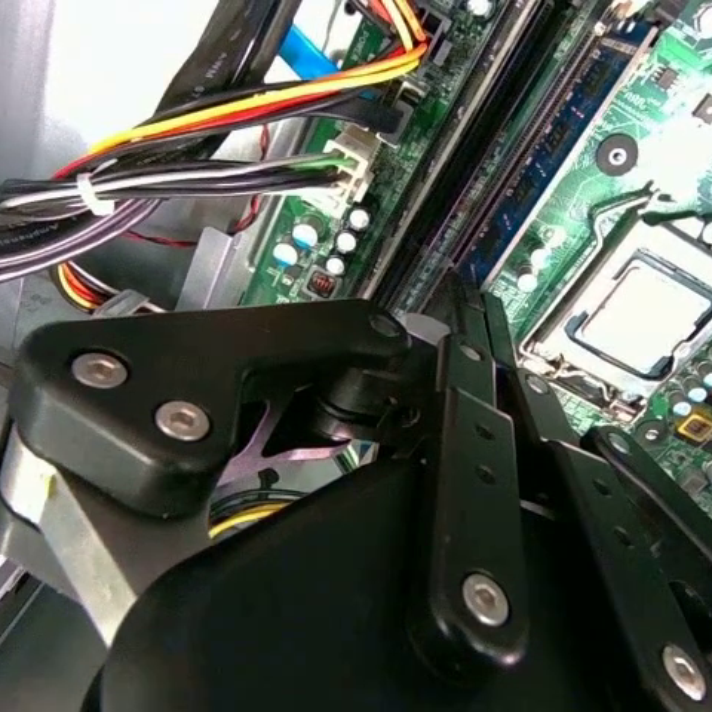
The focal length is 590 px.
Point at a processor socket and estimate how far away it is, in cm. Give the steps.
Pixel: (637, 312)
Opposite edges: (569, 392), (700, 240)
Apparent span = sqrt((700 - 569)^2 + (392 - 240)^2) = 201 px
Physical span: about 6.6 cm
Depth = focal length * physical span / apparent span = 590 * 6.6 / 201 = 19.4 cm
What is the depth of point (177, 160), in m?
0.13
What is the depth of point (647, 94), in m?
0.16
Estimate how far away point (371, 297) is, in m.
0.18
